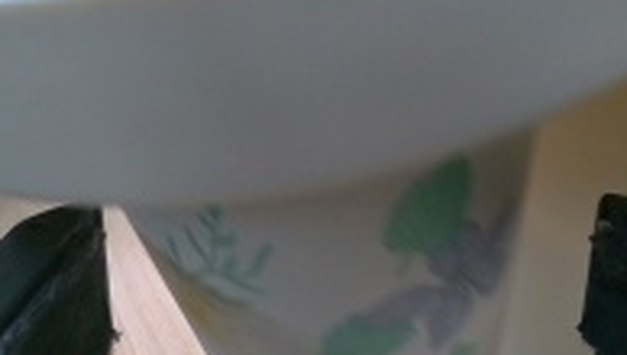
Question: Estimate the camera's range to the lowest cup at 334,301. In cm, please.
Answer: 8.7 centimetres

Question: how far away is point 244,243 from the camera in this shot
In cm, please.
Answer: 8.1 centimetres

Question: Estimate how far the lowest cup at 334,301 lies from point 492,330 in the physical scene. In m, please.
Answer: 0.033 metres

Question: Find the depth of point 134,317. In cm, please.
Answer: 28.6 centimetres

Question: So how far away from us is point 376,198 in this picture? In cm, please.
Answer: 7.7 centimetres

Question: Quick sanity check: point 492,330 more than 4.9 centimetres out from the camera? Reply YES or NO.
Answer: YES

